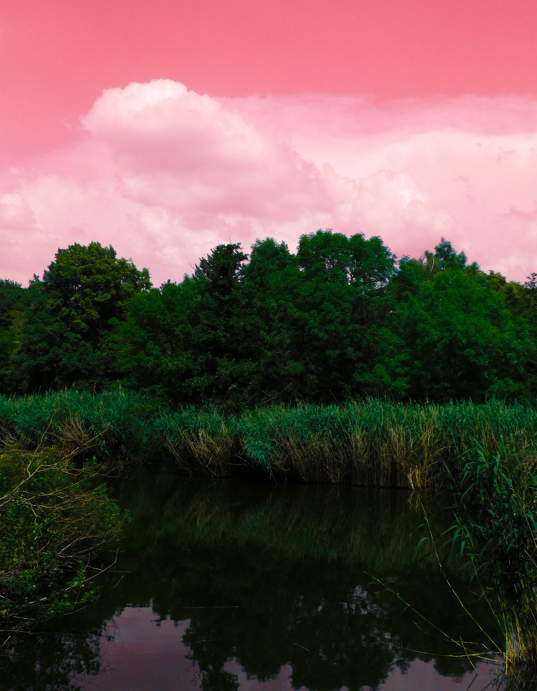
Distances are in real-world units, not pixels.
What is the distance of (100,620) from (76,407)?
11521mm

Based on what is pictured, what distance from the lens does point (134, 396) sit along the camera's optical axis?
18.9 meters

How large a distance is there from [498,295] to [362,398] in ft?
29.2

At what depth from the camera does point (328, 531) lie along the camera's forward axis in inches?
365

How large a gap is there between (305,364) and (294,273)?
5100 millimetres

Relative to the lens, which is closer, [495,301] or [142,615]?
[142,615]

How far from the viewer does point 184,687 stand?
4.45 meters

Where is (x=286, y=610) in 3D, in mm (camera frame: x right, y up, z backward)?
(183, -2688, -5953)

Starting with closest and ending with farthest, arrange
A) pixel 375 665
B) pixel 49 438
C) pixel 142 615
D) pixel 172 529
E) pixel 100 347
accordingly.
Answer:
1. pixel 375 665
2. pixel 142 615
3. pixel 172 529
4. pixel 49 438
5. pixel 100 347

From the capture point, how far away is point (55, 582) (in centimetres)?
587

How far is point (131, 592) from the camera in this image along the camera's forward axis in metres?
6.35

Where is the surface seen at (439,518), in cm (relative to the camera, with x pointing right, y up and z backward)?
(290, -292, -994)

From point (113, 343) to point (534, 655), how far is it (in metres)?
36.2

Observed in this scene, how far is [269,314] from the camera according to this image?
65.8 feet

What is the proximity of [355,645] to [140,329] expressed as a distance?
2770 centimetres

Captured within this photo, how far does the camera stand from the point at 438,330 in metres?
25.2

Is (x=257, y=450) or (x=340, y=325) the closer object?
(x=257, y=450)

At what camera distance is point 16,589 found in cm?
488

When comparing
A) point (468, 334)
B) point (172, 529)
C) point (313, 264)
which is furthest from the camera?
point (313, 264)

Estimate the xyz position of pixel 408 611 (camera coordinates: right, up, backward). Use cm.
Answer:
(140, -266, -588)

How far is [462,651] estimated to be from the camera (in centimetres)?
501

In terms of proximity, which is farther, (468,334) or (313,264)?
(313,264)

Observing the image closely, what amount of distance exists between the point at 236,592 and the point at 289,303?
69.6ft
